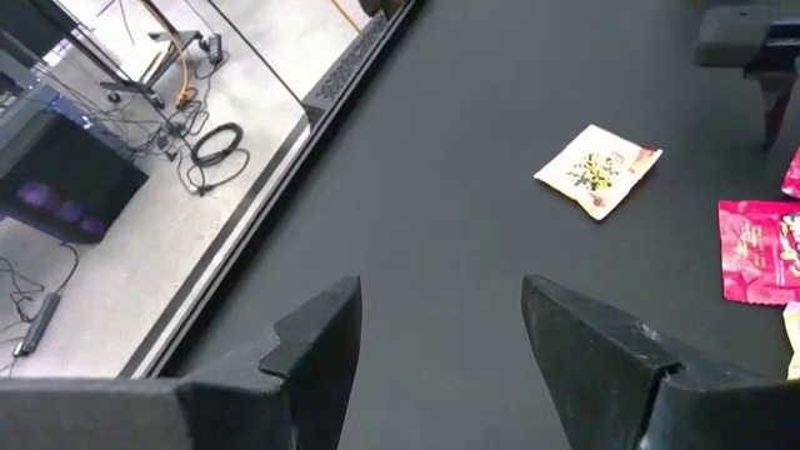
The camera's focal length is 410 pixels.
Question: Which way would a fan aimed from the yellow packet at (x=601, y=164) at the red packet at (x=759, y=224) push the air, left or right as seen by the camera?
Answer: right

Question: Which arrow key, left or right, moves a cursor on this image from the red packet at (x=759, y=224) toward the yellow packet at (x=601, y=164)?
Answer: left

